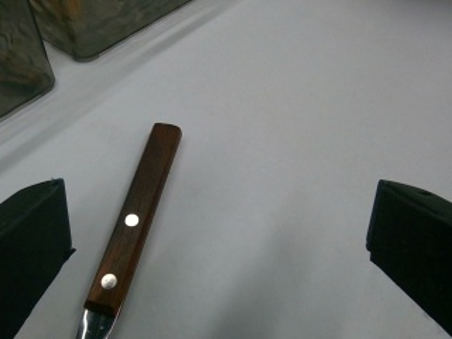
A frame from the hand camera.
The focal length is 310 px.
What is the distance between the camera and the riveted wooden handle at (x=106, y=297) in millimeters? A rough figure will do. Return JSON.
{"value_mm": 115}
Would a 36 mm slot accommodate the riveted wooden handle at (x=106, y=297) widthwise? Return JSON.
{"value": true}
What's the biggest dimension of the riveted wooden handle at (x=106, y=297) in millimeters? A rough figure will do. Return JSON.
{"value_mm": 95}
